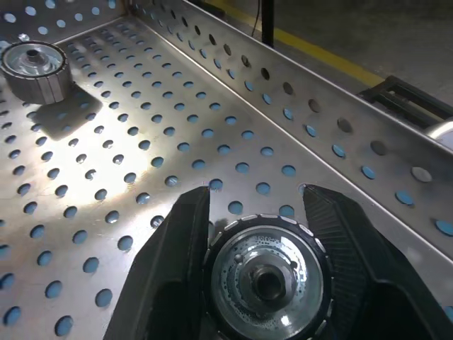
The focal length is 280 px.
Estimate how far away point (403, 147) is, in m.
0.097
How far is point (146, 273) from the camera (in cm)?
6.4
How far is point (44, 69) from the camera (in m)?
0.163
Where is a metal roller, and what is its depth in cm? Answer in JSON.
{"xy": [35, 66], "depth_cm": 16.2}
